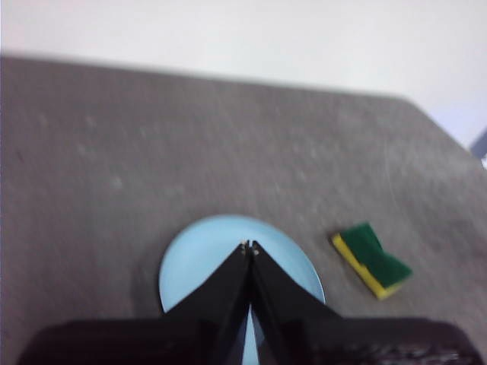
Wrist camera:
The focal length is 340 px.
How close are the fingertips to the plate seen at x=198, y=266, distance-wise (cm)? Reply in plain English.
Approximately 32cm.
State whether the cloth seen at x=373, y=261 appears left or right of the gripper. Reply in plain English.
I'd say right.
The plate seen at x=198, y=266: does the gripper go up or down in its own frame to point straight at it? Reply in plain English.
Move down.
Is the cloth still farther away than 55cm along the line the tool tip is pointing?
No.
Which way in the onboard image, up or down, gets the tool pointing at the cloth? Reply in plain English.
Head down to aim at the cloth.
